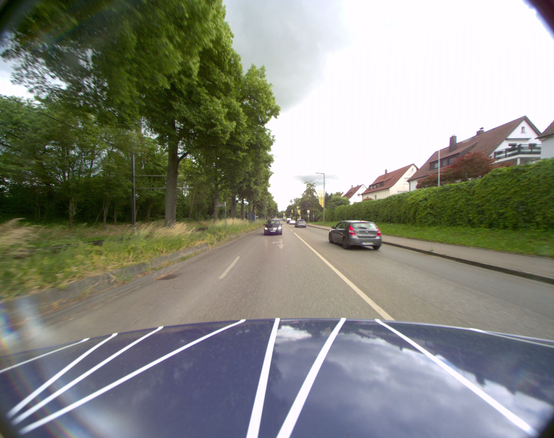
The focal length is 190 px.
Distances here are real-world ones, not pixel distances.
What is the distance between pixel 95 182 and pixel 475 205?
30.5 m

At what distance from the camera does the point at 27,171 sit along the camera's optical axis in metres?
15.0

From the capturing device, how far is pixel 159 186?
30.3 meters

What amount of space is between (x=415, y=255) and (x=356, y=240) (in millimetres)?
3072

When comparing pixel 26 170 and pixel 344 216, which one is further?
pixel 344 216

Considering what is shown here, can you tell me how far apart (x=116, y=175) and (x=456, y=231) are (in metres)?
30.3

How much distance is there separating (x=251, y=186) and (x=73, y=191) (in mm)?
17137

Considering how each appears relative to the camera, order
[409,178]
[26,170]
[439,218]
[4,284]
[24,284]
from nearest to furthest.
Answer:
[4,284] < [24,284] < [439,218] < [26,170] < [409,178]

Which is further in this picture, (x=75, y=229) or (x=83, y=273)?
(x=75, y=229)

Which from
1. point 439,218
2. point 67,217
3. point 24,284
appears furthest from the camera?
point 67,217

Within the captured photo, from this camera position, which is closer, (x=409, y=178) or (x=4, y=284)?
(x=4, y=284)

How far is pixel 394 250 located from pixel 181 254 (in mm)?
10185

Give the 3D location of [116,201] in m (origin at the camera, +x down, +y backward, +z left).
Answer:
(-2.33, -23.72, 19.67)

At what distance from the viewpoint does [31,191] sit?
1810 cm

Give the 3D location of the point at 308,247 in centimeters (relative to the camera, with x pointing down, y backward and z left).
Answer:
(146, -1078, -171)

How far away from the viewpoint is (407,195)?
1754 centimetres

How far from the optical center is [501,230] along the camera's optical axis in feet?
32.3

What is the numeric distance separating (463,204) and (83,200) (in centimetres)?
3483

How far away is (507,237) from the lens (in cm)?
905

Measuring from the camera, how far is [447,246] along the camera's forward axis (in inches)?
411

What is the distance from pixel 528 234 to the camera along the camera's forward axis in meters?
8.54

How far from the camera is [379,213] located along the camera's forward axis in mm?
22295

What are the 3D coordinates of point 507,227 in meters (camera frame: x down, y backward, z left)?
(0.30, -9.54, -11.25)
